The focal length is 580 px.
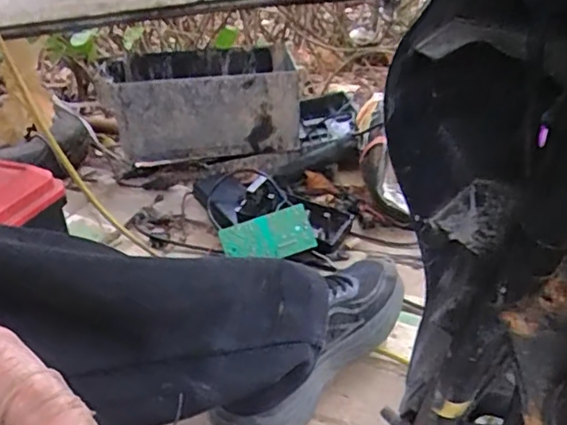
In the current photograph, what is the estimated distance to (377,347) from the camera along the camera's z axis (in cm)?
66.3

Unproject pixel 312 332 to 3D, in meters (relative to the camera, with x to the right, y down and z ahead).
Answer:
(0.028, 0.114, 0.551)

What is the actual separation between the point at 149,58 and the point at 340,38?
605 mm

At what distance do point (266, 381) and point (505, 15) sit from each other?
391mm

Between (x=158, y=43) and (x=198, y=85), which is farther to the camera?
(x=158, y=43)

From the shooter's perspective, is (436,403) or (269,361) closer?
(436,403)

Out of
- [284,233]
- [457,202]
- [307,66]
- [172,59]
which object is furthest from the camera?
[307,66]

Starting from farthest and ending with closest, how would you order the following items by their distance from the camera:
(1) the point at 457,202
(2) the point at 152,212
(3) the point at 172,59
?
1. (3) the point at 172,59
2. (2) the point at 152,212
3. (1) the point at 457,202

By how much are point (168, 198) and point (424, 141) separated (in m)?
0.837

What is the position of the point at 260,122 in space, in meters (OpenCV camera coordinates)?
(-0.042, -0.163, 1.053)

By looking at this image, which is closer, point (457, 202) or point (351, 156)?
point (457, 202)

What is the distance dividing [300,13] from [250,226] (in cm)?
88.9

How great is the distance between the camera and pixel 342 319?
0.619m

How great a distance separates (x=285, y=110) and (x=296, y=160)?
0.099m

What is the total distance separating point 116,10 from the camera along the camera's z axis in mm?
787

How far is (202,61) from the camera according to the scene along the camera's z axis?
3.875ft

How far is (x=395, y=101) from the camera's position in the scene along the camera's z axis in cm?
21.6

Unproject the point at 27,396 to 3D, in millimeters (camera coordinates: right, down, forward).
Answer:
(-82, 59, 188)

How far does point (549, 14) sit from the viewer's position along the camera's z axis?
182 millimetres

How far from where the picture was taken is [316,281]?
58.3 cm

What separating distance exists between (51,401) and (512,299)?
0.166 meters

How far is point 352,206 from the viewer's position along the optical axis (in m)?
0.969

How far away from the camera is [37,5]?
2.448 ft
